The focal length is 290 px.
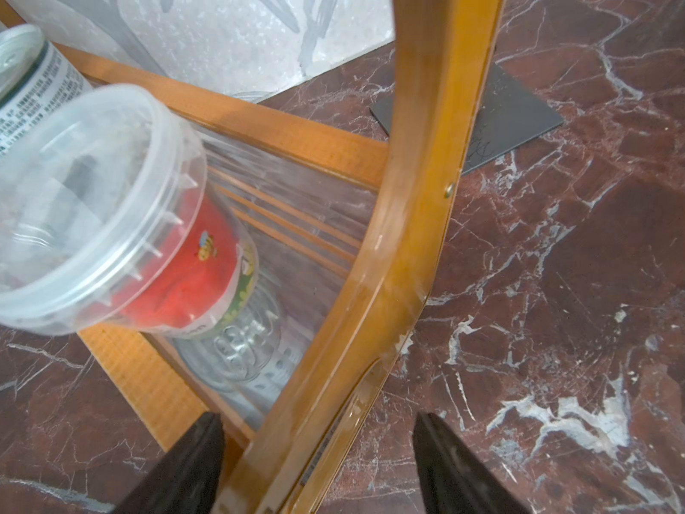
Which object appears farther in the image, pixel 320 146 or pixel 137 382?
pixel 320 146

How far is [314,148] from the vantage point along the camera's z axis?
143 mm

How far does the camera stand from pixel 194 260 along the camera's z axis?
0.087m

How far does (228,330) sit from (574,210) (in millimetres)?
300

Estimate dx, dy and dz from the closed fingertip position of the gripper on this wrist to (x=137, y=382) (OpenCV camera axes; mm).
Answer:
(-74, -4, 14)

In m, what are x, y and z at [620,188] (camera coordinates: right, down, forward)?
(0.236, -0.055, 0.271)

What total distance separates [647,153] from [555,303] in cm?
16.0

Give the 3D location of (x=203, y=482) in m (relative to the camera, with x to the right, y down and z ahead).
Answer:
(-0.038, 0.057, 0.075)

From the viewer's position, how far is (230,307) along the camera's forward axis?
4.34 inches

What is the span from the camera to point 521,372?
227mm

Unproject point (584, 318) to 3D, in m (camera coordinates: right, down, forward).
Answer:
(0.181, 0.043, 0.235)

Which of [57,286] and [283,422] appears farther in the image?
[283,422]

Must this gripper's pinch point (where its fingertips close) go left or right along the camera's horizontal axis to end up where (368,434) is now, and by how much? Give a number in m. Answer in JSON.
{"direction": "right", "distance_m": 0.027}

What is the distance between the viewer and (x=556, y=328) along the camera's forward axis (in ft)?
0.770

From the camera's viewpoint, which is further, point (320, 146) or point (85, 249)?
point (320, 146)

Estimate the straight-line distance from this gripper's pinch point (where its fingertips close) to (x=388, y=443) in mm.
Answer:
155

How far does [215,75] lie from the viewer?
412 mm

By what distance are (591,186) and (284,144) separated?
0.280 meters

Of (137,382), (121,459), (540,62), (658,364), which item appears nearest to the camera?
(137,382)

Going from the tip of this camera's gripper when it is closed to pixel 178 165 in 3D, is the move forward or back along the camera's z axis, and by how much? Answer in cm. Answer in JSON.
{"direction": "back", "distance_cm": 2.1}

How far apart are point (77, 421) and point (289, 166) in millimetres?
339

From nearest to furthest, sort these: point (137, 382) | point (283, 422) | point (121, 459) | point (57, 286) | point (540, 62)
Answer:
point (57, 286)
point (283, 422)
point (137, 382)
point (121, 459)
point (540, 62)

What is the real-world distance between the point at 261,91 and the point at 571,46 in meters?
0.398

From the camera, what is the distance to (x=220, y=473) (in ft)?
0.279

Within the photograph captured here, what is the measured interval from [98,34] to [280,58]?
22.9 cm

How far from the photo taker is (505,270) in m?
0.259

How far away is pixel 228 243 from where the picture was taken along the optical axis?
0.102m
